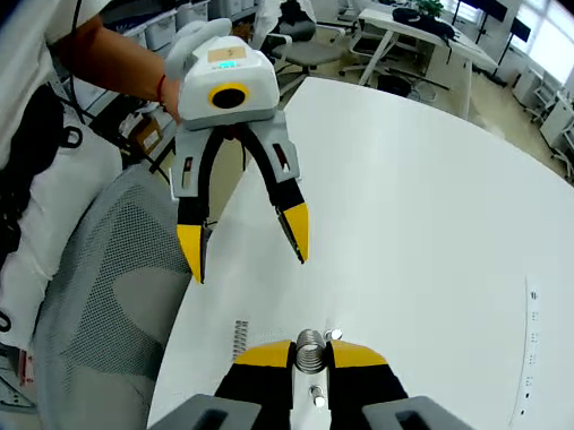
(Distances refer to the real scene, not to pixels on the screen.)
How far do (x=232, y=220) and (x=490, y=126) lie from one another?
9.188ft

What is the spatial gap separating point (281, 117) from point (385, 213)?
245 mm

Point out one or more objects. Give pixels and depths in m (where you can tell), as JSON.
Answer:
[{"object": "held spring", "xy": [309, 350], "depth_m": 0.101}, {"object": "grey mesh chair", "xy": [103, 324]}]

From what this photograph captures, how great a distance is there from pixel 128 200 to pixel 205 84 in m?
0.212

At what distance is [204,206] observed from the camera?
0.606 ft

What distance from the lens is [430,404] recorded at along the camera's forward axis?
0.139ft

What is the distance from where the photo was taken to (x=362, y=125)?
18.97 inches

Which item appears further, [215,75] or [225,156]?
[225,156]

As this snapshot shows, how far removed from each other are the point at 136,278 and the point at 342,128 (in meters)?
0.471

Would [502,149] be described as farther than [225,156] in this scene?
No

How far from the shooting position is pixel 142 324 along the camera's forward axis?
11.29 inches

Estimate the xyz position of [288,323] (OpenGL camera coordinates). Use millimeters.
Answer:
(-1, -138, -285)

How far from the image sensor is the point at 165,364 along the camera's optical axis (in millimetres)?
255

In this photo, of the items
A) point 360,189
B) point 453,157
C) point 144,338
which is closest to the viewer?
point 144,338

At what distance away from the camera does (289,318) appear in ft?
0.944

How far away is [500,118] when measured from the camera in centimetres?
185.1

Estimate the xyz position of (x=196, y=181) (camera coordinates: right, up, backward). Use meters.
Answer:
(-0.073, 0.027, -0.182)

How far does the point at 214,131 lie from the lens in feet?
0.617
